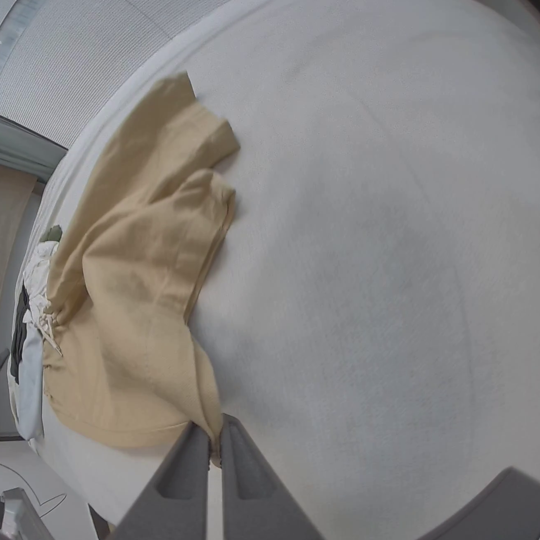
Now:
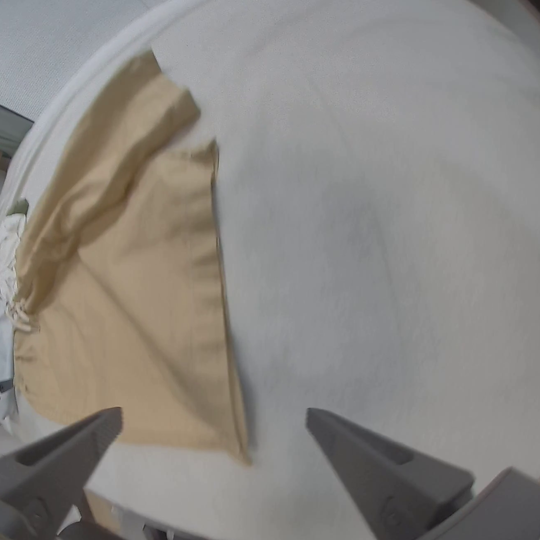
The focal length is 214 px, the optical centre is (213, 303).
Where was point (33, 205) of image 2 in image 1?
[64, 232]
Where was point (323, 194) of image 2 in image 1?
[395, 247]
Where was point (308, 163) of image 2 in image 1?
[375, 207]
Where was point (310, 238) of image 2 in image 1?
[380, 302]
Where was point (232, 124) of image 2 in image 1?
[280, 156]
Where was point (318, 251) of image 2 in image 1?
[390, 319]
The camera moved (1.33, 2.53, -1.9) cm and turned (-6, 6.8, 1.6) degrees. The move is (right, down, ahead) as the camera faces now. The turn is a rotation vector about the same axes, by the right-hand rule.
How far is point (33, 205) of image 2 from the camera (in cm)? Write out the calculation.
Same point in image 1: (64, 232)
Lens distortion: too large to triangulate
Estimated depth ≈ 38.4 cm
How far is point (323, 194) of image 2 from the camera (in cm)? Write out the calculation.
Same point in image 1: (395, 247)
Lens distortion: too large to triangulate
Estimated depth ≈ 10.8 cm
